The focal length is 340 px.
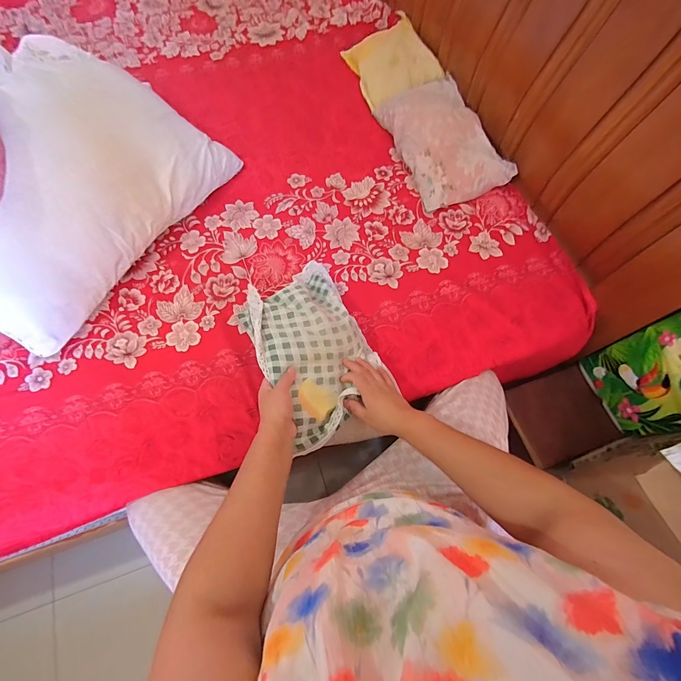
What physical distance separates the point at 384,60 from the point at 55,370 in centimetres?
116.7

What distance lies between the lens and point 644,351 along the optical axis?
68.6 centimetres

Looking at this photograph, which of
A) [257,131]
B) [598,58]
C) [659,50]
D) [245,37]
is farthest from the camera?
[245,37]

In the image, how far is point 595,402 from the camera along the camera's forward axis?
0.83 metres

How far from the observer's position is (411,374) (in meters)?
0.70

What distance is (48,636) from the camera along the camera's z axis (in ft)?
2.98

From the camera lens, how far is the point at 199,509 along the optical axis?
1.898 ft

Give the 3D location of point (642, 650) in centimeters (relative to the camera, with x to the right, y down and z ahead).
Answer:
(17.6, 18.1, 20.0)

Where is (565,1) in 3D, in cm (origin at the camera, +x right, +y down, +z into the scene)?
(42.8, -64.6, 65.2)

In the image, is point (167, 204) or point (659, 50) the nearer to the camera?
point (659, 50)

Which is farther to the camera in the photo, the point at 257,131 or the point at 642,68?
the point at 257,131

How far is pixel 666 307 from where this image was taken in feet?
2.04

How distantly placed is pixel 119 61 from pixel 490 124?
1104 millimetres

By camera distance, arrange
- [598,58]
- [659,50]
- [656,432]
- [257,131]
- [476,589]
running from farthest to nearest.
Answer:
1. [257,131]
2. [656,432]
3. [598,58]
4. [659,50]
5. [476,589]

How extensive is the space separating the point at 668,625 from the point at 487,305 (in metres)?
0.62

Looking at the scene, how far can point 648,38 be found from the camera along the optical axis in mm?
561

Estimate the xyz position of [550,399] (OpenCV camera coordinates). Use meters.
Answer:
(0.510, 0.145, 0.833)

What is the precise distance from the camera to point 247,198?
0.86 metres

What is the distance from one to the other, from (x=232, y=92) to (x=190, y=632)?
118.2 cm

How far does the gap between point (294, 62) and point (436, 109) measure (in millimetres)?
503

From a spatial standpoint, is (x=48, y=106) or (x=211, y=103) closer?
(x=48, y=106)

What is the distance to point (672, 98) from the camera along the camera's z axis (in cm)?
54.7

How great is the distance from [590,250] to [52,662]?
65.04 inches
